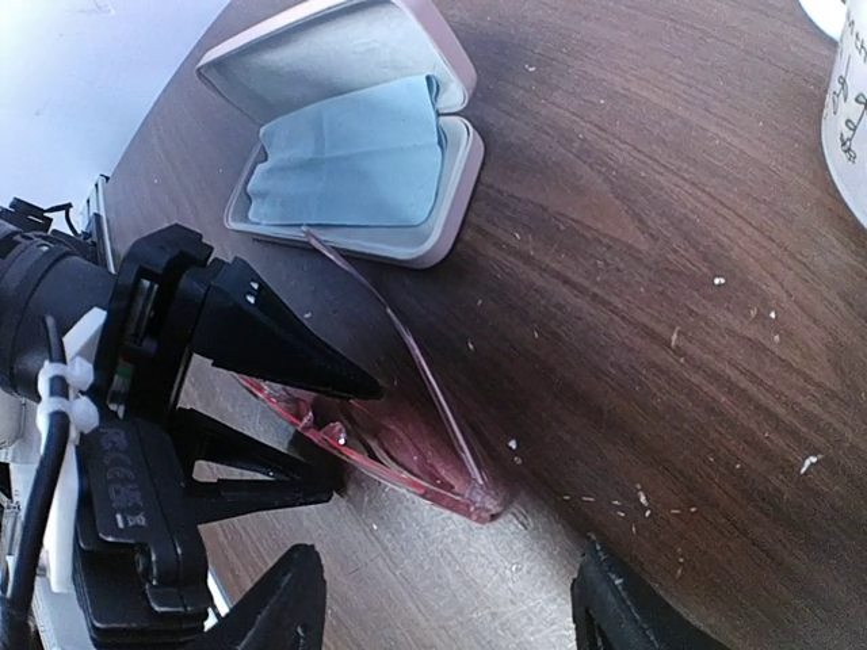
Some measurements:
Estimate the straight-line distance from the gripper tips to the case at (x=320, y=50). 0.211 m
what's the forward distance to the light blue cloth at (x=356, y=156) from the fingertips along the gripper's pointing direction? 0.167 m
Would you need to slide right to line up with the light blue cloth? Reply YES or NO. NO
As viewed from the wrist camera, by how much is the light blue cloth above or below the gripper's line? up by 0.076 m
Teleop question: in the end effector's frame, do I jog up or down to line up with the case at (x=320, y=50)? up
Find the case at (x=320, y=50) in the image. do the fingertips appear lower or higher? lower
